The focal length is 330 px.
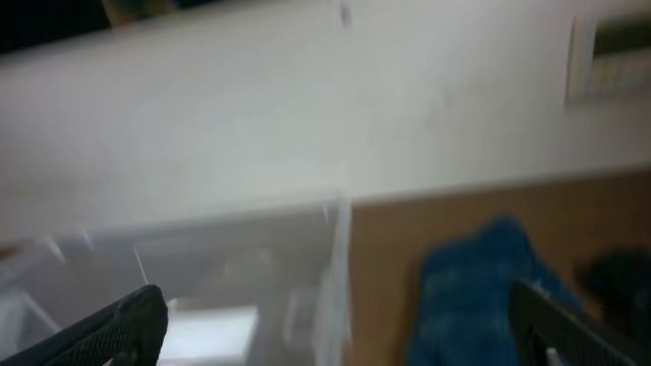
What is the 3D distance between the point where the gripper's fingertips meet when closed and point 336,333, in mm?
136

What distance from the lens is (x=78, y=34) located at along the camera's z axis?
592 millimetres

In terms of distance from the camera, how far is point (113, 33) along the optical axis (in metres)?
0.584

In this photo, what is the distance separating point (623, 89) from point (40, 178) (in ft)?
3.727

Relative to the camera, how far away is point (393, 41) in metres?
0.538

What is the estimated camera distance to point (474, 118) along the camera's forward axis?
57.3cm

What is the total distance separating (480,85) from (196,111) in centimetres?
51.1

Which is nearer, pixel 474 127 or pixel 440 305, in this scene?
pixel 440 305

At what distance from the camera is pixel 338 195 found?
2.179 ft

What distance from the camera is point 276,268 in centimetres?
41.6

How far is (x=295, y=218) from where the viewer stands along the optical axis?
0.379 m

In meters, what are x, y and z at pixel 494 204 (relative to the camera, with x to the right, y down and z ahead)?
(0.281, 0.038, 0.535)

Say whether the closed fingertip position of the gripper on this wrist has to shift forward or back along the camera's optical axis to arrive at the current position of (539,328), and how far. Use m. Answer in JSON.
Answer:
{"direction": "back", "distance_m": 0.021}

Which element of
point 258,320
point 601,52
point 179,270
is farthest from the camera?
point 601,52

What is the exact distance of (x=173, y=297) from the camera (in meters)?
0.455

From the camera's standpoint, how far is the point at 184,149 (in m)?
0.663

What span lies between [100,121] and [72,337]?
73.1cm

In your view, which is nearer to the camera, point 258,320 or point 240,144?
point 258,320

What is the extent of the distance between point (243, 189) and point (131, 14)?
0.368 metres

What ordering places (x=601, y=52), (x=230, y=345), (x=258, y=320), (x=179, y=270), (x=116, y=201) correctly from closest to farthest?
(x=230, y=345), (x=258, y=320), (x=179, y=270), (x=601, y=52), (x=116, y=201)

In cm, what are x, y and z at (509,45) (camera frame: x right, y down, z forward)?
(29.6, -21.7, 51.9)

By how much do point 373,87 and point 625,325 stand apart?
0.444 metres

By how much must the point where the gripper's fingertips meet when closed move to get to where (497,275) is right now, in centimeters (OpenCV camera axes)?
(16.4, 5.3, 21.2)

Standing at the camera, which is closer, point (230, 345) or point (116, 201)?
point (230, 345)

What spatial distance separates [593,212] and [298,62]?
0.507m

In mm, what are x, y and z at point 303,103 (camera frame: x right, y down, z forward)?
(-34, -142, 598)

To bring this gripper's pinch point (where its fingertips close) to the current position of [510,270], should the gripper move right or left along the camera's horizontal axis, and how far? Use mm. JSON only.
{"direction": "right", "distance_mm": 175}
